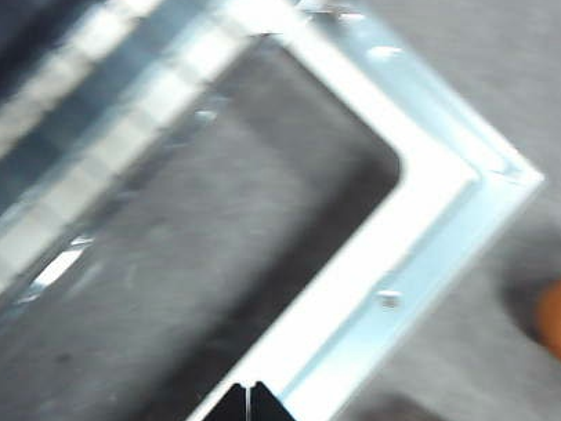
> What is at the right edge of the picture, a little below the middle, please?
A rounded orange object, partly cut off
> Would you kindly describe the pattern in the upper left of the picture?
There are diagonal light and dark bands, with the light ones broken into segments.
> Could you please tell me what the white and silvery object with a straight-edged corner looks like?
A rectangular frame, possibly metal
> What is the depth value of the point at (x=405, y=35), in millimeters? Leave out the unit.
323
